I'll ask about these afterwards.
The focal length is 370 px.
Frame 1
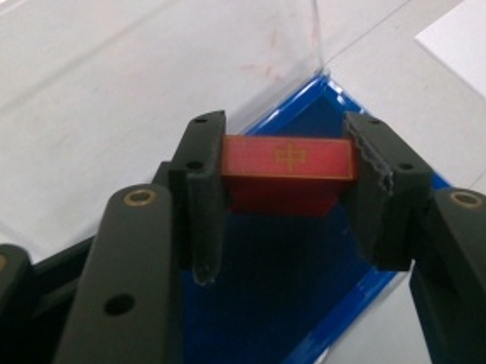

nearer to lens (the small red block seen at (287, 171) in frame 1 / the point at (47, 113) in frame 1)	small red block seen at (287, 171) in frame 1
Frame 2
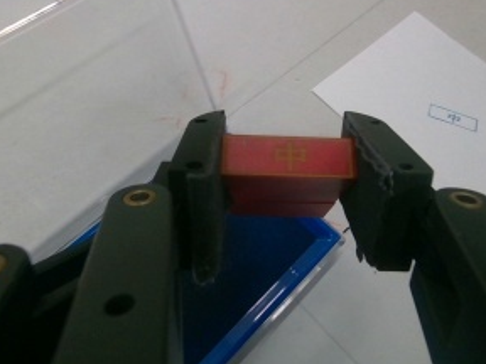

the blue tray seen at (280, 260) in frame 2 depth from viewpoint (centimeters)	16
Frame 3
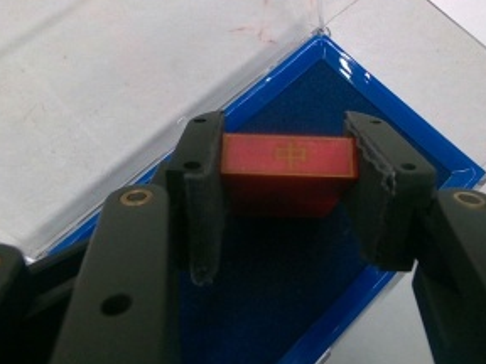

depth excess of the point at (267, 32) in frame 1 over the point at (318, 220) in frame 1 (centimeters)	5
